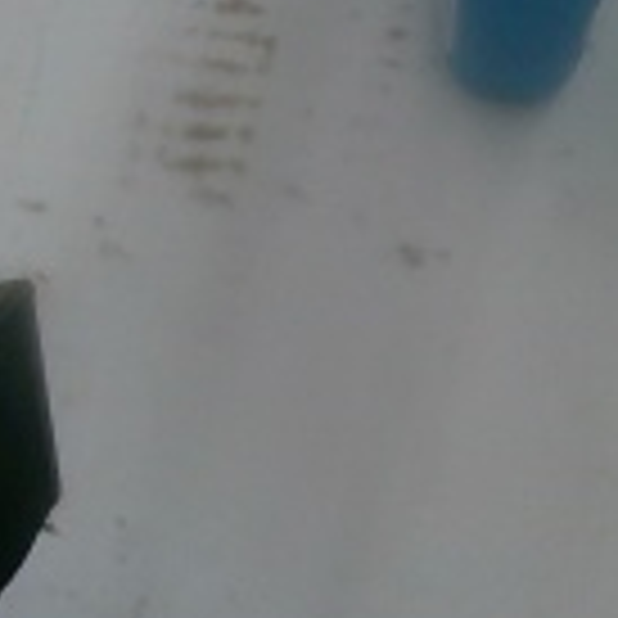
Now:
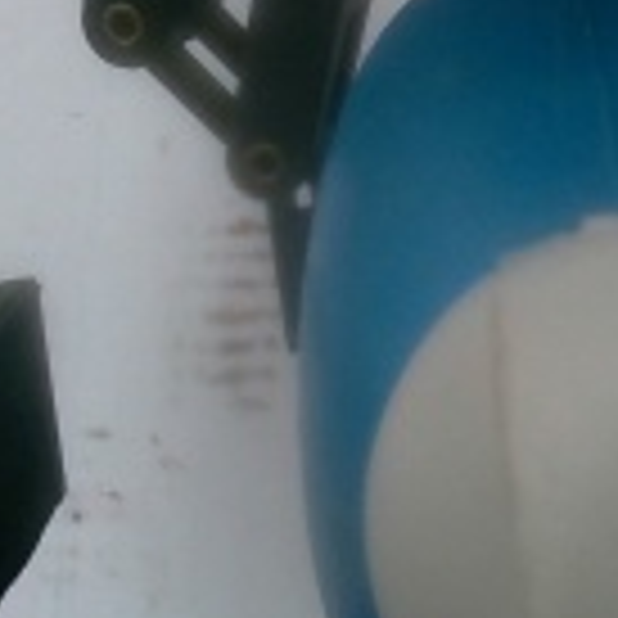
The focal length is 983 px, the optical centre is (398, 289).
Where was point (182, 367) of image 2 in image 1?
[142, 147]
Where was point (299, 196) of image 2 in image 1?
moved
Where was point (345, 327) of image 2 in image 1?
moved
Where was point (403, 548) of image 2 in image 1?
moved
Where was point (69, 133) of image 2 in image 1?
out of view
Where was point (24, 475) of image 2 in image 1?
on the gripper
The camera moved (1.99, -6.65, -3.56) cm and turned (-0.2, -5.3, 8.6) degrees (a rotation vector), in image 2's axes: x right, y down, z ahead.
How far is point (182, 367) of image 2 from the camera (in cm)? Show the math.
Same point in image 1: (142, 147)
Lens distortion: small
Corrected for the turn = (142, 147) rotated by (0.2, 5.3, -8.6) degrees = (219, 179)
Disparity in y = 179 − 367 = -188 px
Pixels from centre = 179 − 289 = -110 px
Depth = (focal length × move down − pixels from centre × move ahead) ÷ disparity = (983 × (-6.65) − (-110) × (-3.56)) ÷ (-188) = (-6536.95 − 391.6) ÷ (-188) = -6928.55 ÷ (-188) = 36.9 cm
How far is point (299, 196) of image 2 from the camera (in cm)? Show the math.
Same point in image 1: it moved, so can't triangulate
Estimated depth ≈ 10.5 cm
